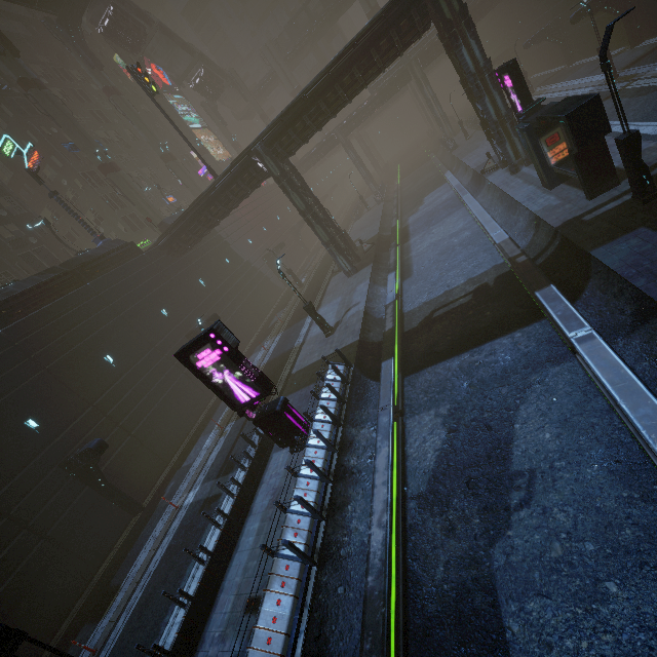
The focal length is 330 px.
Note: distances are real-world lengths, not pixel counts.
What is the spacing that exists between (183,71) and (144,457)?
5754 centimetres

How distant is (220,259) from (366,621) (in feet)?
111

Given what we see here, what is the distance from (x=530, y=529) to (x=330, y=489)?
555cm

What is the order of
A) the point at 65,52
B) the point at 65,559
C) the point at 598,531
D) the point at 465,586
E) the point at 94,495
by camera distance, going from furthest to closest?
the point at 65,52 → the point at 94,495 → the point at 65,559 → the point at 465,586 → the point at 598,531

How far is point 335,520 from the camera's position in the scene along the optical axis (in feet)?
32.5

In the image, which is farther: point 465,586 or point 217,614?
point 217,614

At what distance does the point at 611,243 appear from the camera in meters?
11.0

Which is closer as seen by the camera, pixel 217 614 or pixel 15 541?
pixel 217 614

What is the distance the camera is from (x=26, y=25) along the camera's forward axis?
4294 cm

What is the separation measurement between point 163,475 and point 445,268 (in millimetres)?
21667

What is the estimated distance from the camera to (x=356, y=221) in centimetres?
4803

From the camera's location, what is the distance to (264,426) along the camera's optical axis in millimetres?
12805

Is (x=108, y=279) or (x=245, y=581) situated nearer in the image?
(x=245, y=581)

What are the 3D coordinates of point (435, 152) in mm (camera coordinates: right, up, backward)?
(18481, 30331, -56594)

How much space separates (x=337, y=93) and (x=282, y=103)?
219 feet

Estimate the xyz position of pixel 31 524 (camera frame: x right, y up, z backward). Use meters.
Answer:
(-13.80, -9.08, -15.25)

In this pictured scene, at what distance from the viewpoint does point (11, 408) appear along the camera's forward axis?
54.1 ft

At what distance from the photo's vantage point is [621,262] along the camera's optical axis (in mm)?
10133

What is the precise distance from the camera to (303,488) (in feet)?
34.7

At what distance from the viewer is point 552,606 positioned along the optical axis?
6.23 m

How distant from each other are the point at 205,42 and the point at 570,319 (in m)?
94.7

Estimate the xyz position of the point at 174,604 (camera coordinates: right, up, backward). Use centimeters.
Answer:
(-524, -935, -1115)

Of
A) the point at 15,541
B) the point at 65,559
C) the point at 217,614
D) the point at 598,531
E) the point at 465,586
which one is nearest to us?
the point at 598,531
